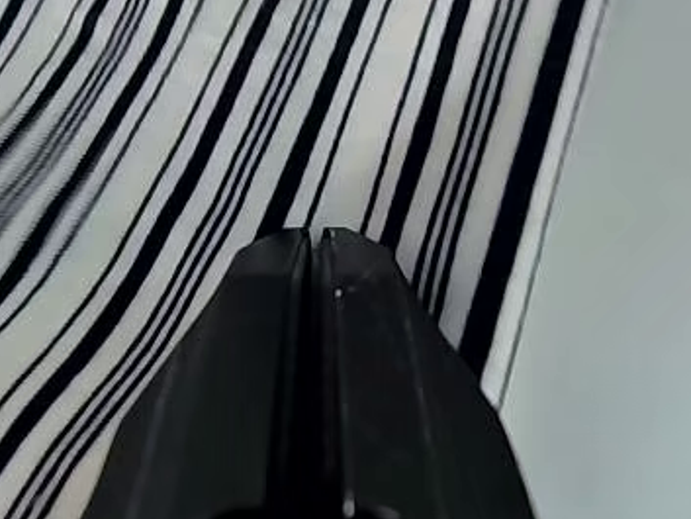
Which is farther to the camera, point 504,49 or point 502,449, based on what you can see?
point 504,49

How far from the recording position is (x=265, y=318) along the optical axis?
0.07m

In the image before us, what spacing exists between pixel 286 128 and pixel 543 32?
1.89 inches

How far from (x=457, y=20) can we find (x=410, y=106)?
0.02 m

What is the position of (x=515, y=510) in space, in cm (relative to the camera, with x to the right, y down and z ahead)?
(1.6, 2.3, 5.8)

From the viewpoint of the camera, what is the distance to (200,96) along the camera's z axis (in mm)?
112

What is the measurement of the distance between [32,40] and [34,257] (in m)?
0.05

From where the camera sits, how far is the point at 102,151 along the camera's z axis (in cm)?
11.3

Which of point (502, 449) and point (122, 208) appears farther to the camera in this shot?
point (122, 208)

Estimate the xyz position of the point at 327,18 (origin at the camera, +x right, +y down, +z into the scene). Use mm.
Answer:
(-3, -47, 112)

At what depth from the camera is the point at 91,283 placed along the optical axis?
0.11 meters

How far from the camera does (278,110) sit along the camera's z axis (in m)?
0.11

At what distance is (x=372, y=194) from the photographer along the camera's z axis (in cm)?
10.0

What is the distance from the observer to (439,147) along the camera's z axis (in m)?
0.10

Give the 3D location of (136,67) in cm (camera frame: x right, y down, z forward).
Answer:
(-4.3, -3.9, 11.7)

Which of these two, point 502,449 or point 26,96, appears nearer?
point 502,449

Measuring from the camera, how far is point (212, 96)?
0.11 metres

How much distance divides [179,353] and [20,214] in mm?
68

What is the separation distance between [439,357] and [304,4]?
80 millimetres

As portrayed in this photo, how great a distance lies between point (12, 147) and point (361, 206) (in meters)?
0.07

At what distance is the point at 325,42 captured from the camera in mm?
111
